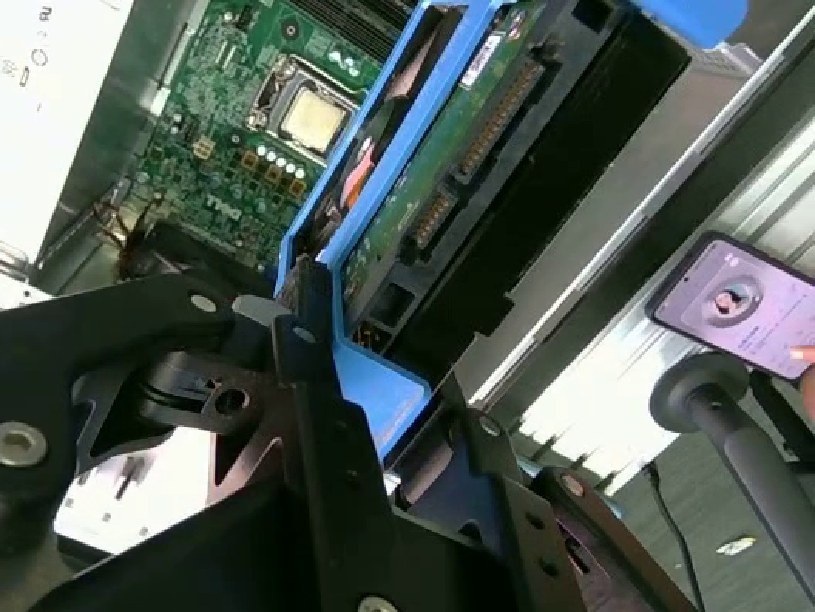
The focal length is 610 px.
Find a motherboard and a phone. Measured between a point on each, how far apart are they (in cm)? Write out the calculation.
Motherboard: at (267, 91), depth: about 38.6 cm
Phone: at (730, 297), depth: about 46.9 cm
Gap across the image: about 37.2 cm
Depth gap = 46.9 - 38.6 = 8.3 cm
Total distance = sqrt(gap across the image^2 + depth gap^2) = sqrt(37.2^2 + 8.3^2) = 38.1 cm
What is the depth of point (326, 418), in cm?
9.5
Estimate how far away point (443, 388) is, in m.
0.143
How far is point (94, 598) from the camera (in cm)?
6.1
